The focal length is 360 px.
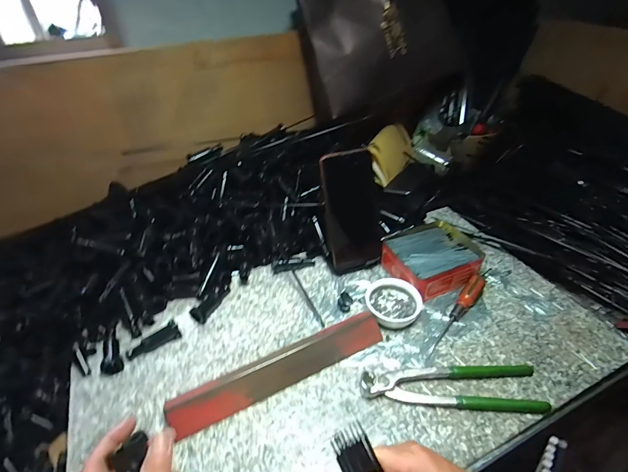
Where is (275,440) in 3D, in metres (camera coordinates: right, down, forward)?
(-0.039, 0.211, 0.368)

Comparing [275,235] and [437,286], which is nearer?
[437,286]

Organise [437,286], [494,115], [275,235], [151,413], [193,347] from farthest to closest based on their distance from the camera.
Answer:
[494,115] > [275,235] > [437,286] > [193,347] > [151,413]

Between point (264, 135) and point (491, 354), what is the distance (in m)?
0.52

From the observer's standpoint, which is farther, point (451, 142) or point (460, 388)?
point (451, 142)

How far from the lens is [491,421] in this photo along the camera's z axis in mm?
383

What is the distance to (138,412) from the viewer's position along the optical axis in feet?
1.28

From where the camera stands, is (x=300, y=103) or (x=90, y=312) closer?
(x=90, y=312)

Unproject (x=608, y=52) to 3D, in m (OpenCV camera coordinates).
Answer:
(0.483, -0.301, 0.586)

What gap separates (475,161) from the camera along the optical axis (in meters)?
0.71

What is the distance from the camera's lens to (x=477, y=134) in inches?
29.50

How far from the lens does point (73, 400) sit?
1.331ft

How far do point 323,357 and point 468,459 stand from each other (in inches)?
6.97

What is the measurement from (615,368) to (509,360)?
12.4 centimetres

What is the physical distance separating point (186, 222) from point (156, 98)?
23.7cm

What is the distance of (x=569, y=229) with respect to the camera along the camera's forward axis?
0.56 metres

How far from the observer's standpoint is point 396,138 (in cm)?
76.2

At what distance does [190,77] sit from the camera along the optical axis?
612 mm

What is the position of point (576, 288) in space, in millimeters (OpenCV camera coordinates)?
(397, 79, 541)

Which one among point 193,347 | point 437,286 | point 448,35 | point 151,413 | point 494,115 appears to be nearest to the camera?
point 151,413

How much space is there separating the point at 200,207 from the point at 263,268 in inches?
5.74

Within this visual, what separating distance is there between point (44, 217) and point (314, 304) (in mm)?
500

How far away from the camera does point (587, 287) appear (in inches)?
20.74
